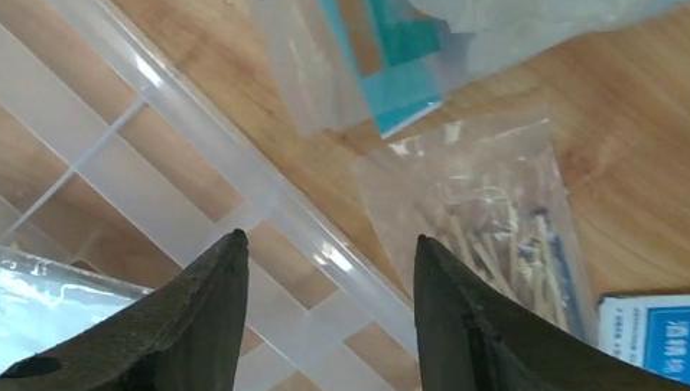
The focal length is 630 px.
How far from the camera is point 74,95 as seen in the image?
0.615 feet

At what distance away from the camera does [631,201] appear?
0.193 metres

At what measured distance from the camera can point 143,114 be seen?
189mm

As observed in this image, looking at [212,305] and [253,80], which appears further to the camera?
[253,80]

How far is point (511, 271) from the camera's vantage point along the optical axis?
0.669 ft

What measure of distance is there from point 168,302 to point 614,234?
0.493ft

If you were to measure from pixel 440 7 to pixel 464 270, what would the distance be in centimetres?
6.7

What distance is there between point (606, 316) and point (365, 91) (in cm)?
11.7

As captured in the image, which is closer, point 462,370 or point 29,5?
point 462,370

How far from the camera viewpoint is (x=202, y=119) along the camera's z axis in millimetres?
188

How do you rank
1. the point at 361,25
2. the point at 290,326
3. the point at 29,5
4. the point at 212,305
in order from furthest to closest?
the point at 290,326 > the point at 29,5 > the point at 361,25 > the point at 212,305

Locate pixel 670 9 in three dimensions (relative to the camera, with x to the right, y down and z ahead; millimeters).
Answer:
(87, -50, 167)

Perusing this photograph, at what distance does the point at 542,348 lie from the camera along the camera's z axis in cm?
8.4

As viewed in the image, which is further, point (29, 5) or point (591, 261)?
point (591, 261)

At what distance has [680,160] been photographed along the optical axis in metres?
0.186

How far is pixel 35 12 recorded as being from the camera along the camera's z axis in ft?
0.577

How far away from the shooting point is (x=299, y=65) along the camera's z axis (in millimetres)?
155

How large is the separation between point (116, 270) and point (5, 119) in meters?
0.062

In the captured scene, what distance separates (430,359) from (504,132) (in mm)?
88

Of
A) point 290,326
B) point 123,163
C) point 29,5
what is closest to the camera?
point 29,5

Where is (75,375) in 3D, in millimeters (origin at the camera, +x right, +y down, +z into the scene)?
(-30, 20, 70)

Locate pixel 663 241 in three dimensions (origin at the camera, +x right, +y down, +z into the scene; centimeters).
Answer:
(10.0, 1.5, 19.9)

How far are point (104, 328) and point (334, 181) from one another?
11.3cm
